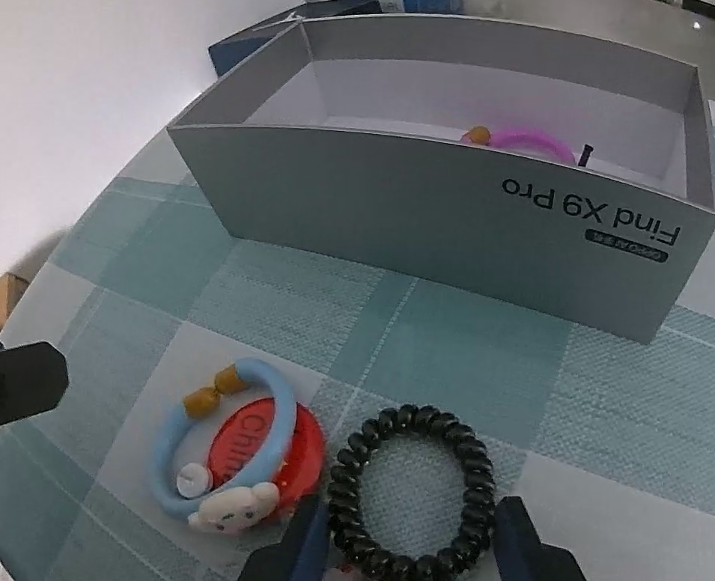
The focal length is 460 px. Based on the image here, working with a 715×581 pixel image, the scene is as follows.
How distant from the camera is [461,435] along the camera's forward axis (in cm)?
12.2

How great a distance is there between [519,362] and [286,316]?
0.085m

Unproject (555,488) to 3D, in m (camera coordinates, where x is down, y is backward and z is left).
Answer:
(0.054, -0.112, -0.056)

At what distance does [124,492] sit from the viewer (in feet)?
0.467

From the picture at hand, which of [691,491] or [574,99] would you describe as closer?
[691,491]

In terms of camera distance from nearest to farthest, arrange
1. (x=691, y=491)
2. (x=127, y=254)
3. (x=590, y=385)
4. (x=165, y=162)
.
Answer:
(x=691, y=491), (x=590, y=385), (x=127, y=254), (x=165, y=162)

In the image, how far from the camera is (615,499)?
0.346 feet

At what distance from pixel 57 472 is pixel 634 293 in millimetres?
223

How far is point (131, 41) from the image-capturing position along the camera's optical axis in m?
0.811

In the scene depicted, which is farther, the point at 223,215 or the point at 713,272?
the point at 223,215

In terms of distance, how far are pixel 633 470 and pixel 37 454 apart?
9.15 inches

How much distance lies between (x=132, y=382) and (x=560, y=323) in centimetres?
16.4

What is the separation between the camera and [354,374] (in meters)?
0.150

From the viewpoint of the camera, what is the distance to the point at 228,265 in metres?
0.195

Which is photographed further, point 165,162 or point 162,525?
point 165,162

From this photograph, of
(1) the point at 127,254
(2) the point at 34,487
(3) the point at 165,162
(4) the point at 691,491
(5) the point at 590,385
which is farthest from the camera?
(3) the point at 165,162

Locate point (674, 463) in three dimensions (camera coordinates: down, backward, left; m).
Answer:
(0.047, -0.106, -0.094)

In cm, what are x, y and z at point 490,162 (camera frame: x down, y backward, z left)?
(-3.3, -11.1, -3.2)

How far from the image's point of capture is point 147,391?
166 millimetres

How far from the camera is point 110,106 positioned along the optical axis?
0.837 m

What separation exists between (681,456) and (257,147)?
16.6 centimetres

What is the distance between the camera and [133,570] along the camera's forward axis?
124 mm

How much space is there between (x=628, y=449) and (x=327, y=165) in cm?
12.5
